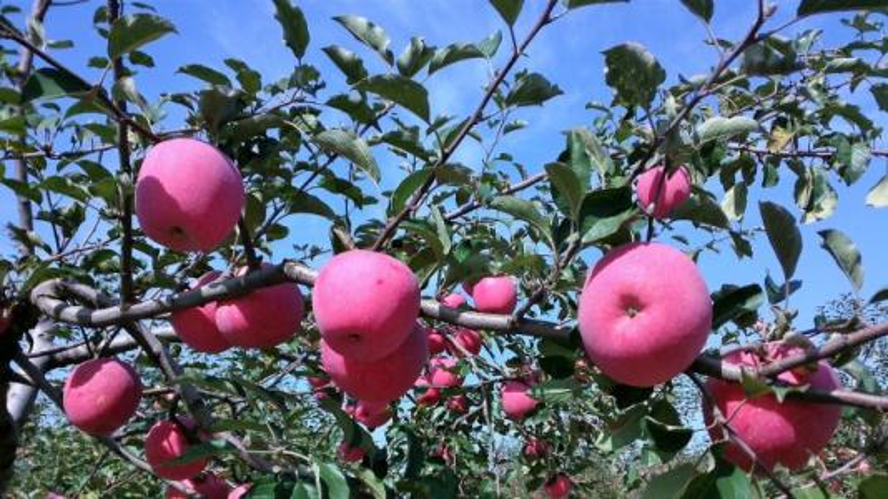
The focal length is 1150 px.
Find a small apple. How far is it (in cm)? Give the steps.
Location: (188, 195)
Opposite edges: (167, 140), (210, 250)
Size in the image = √((210 − 167)² + (250 − 140)²) = 118 px
Physical size ≈ 8.5 cm
Distance = focal length × physical size ÷ size in the image = 1150 × 8.5 ÷ 118 = 82.8 cm
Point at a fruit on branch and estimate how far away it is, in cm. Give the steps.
Location: (644, 313)
Opposite edges: (631, 385), (657, 243)
Size in the image = √((657 − 631)² + (385 − 243)²) = 144 px
Physical size ≈ 8.8 cm
Distance = focal length × physical size ÷ size in the image = 1150 × 8.8 ÷ 144 = 70.3 cm
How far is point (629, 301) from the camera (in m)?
0.704
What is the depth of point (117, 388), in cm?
103.2
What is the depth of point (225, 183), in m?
0.825
